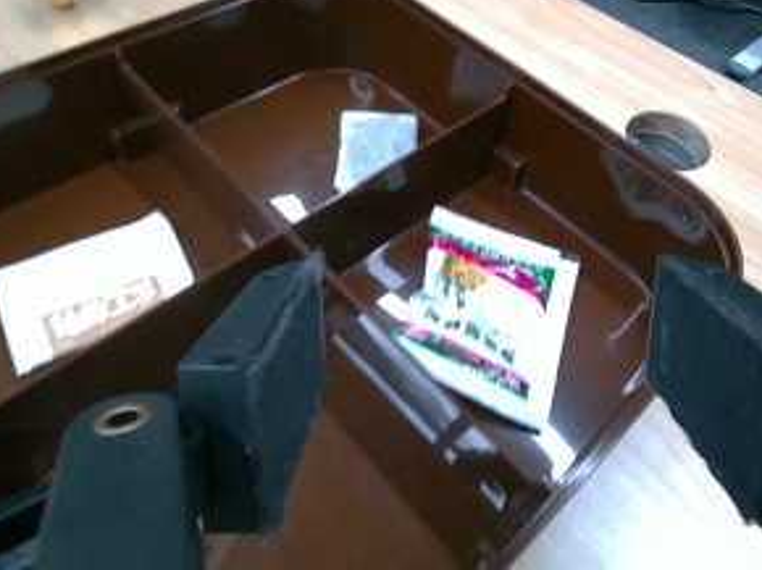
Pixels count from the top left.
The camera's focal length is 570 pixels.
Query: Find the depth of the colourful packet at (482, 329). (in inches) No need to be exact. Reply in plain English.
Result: Seen from the camera, the colourful packet at (482, 329) lies at a depth of 9 in.
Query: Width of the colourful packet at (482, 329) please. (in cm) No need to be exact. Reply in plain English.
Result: Measured across, the colourful packet at (482, 329) comes to 7 cm.
